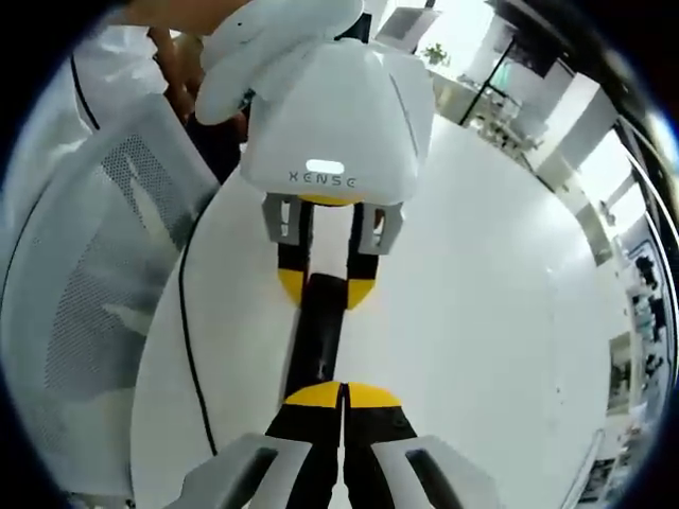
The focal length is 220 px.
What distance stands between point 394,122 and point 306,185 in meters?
0.031

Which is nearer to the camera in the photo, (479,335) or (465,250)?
(479,335)

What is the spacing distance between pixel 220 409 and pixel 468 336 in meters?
0.270

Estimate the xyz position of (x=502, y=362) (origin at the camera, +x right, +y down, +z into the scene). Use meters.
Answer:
(0.207, 0.117, 0.217)

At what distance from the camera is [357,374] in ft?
0.620

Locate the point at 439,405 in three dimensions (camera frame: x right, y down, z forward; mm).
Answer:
(102, 139, 186)

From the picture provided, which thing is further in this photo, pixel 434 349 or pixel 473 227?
pixel 473 227

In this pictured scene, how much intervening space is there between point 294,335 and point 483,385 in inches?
8.79

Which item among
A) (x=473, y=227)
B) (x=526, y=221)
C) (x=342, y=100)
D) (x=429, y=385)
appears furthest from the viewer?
(x=526, y=221)

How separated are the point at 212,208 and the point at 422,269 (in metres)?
0.261

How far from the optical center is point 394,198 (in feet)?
0.211

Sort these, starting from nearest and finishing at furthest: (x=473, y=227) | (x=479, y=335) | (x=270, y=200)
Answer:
1. (x=270, y=200)
2. (x=479, y=335)
3. (x=473, y=227)

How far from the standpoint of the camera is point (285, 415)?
0.218 ft

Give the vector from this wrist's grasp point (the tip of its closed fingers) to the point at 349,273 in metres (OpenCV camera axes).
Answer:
(-0.005, -0.054, 0.037)

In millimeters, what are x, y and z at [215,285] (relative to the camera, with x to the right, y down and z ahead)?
(-124, 14, 198)

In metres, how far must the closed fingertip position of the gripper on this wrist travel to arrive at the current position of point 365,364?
0.074

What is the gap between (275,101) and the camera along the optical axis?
1.87 inches

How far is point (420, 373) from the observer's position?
0.198 metres

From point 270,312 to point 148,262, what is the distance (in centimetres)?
17.3

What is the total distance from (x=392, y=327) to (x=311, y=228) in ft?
0.402

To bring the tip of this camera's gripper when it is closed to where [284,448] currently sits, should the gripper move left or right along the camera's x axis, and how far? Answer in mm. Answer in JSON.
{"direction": "left", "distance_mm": 27}

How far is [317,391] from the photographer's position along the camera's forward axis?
0.091 meters

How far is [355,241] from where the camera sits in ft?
0.503

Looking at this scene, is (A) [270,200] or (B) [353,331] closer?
(A) [270,200]

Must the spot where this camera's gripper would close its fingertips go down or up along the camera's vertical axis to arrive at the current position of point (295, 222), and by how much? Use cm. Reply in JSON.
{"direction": "up", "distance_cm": 8.9}

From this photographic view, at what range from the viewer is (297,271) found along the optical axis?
0.554 ft

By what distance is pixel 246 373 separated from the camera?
171 millimetres
